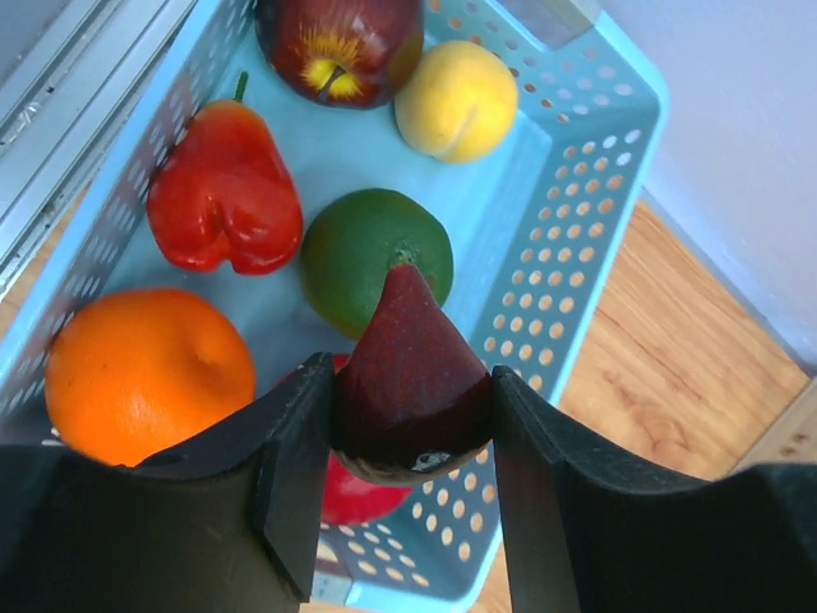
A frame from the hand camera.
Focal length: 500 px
Prompt: Would cropping away the left half of this picture keep the red pepper @ 222,198 in view?
1. yes
2. no
Response: 2

Prompt: Cutting a strip off one side of this photo to lose the red apple @ 347,54 but keep the red pepper @ 222,198, which side should I cut, right or left?
1. right
2. left
Response: 1

